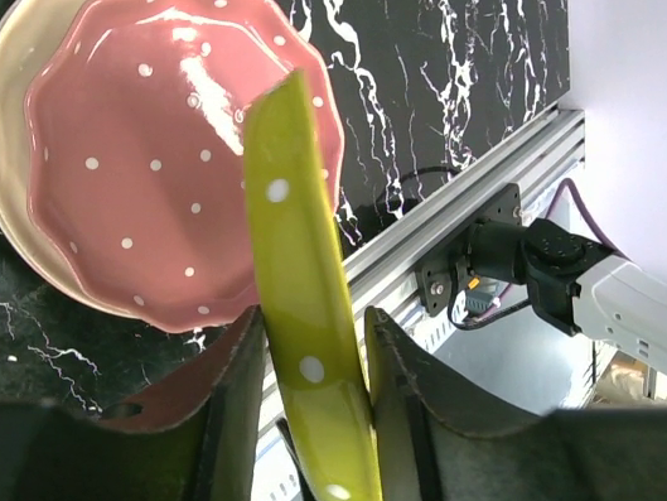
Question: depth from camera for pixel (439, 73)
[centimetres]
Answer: 46.6

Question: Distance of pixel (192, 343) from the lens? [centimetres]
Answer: 33.8

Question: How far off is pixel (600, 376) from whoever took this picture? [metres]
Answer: 1.025

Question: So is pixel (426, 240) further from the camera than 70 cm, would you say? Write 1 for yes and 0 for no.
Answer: 0

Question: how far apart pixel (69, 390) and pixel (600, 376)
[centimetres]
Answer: 104.2

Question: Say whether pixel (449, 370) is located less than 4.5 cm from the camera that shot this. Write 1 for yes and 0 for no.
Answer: 0

